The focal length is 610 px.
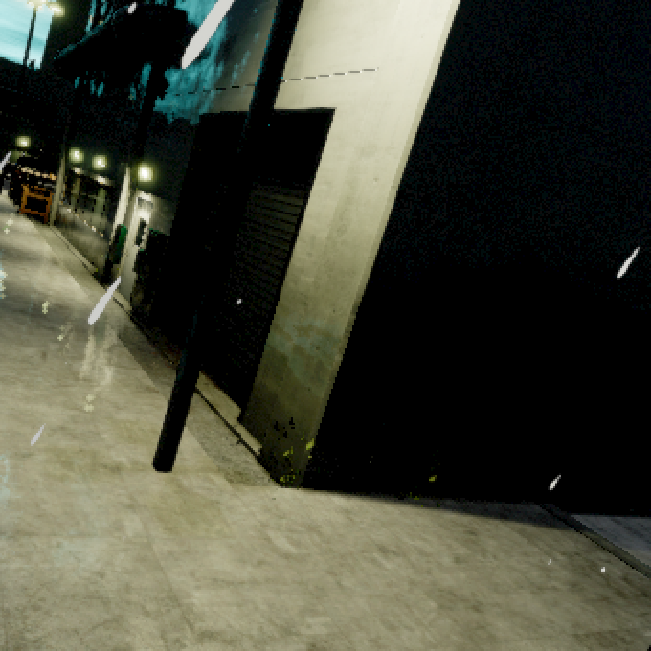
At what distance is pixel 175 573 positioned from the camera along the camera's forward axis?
15.7 ft

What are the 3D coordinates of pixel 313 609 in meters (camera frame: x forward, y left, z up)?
(4.99, 0.13, -2.31)

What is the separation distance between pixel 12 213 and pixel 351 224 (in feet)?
71.8

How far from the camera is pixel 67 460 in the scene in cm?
591

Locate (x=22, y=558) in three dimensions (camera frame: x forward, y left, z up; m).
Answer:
(4.27, 2.27, -1.74)

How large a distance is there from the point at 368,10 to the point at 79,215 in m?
16.4

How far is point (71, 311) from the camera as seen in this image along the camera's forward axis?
11.7 m

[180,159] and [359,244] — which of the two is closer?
[359,244]

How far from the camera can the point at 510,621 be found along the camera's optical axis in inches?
234

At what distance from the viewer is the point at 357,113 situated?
7.79 meters

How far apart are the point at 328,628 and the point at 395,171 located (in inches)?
175

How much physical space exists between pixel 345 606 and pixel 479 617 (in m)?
1.38

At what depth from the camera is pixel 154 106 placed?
49.1 feet

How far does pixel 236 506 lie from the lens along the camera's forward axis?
6224 mm

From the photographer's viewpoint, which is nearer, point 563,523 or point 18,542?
point 18,542

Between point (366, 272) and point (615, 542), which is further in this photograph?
point (615, 542)

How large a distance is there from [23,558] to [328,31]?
25.1 feet

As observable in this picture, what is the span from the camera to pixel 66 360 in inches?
345

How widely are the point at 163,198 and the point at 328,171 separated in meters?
6.50

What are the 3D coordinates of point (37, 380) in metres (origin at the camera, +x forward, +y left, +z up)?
(7.66, 3.85, -0.72)

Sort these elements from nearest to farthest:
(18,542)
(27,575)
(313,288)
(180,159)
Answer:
(27,575) < (18,542) < (313,288) < (180,159)

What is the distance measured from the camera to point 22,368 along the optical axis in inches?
310

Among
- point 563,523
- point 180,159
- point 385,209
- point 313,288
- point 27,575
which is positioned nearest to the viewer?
point 27,575
